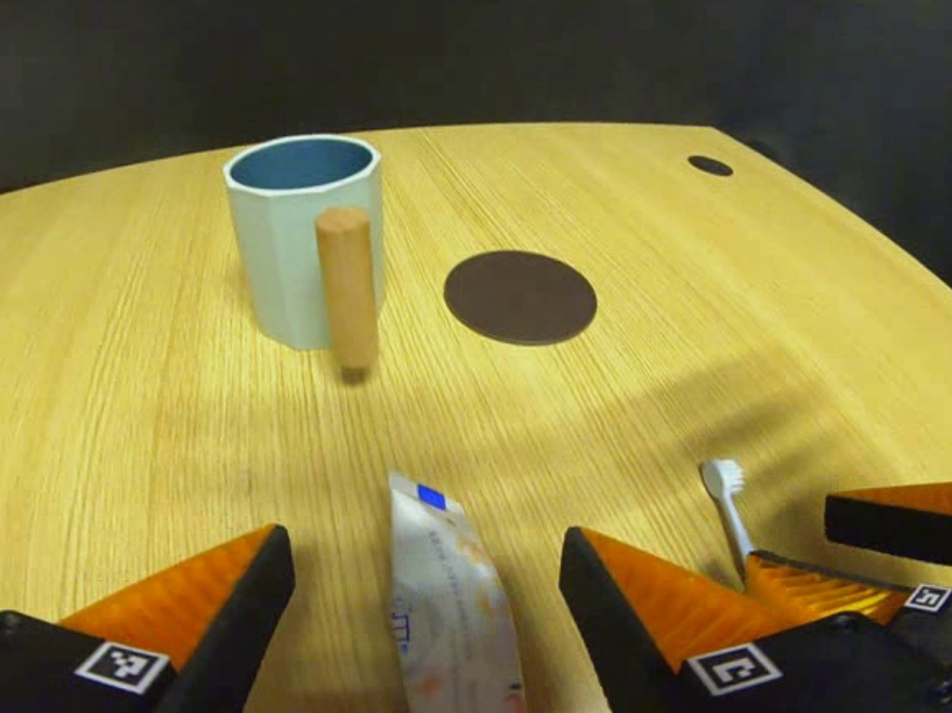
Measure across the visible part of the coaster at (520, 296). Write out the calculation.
True span ~ 9.4 cm
Edge pixels: (444, 282), (596, 313)
Apparent span = sqrt((596 - 444)**2 + (313 - 282)**2) = 155 px
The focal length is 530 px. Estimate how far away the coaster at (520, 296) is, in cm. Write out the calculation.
Depth = focal length * true span / apparent span = 530 * 9.4 / 155 = 32.1 cm
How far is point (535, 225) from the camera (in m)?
0.38
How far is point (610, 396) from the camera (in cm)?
25.2
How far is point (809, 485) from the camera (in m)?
0.20
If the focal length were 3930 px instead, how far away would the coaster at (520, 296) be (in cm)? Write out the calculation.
Depth = focal length * true span / apparent span = 3930 * 9.4 / 155 = 238.3 cm
